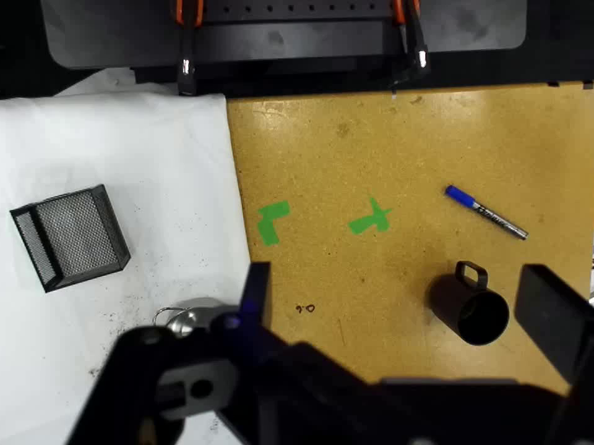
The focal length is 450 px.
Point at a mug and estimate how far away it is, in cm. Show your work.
Position in the image: (452, 298)
Edges: (447, 274), (494, 340)
Apparent size = √((494 − 447)² + (340 − 274)²) = 81 px
True size ≈ 11.8 cm
Distance = focal length × true size ÷ apparent size = 450 × 11.8 ÷ 81 = 65.6 cm
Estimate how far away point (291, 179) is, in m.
0.665
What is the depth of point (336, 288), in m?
0.712
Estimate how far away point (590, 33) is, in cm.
146.1
